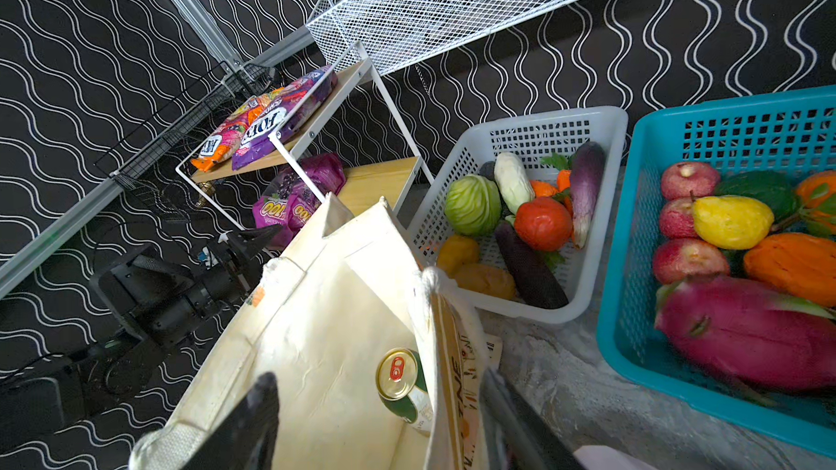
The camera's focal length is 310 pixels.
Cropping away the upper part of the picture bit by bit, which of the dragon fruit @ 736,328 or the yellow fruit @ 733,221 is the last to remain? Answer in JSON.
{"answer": "the dragon fruit"}
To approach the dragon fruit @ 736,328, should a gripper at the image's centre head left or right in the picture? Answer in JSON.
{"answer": "right"}
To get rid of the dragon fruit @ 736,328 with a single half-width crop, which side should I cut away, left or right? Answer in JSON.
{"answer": "right"}
